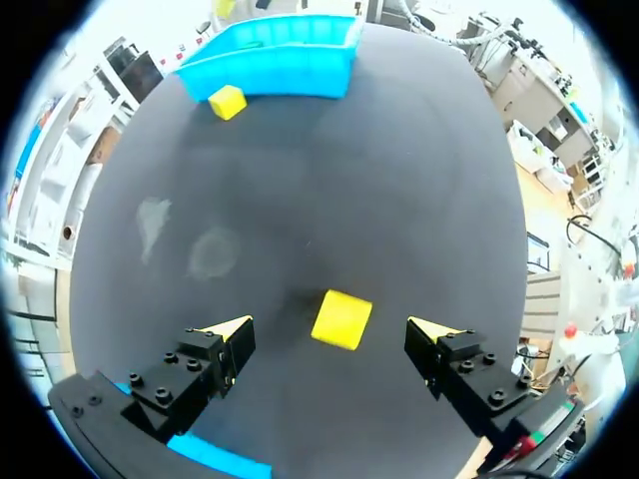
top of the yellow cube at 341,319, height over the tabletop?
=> 0.031m
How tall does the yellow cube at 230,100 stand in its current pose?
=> 0.031m
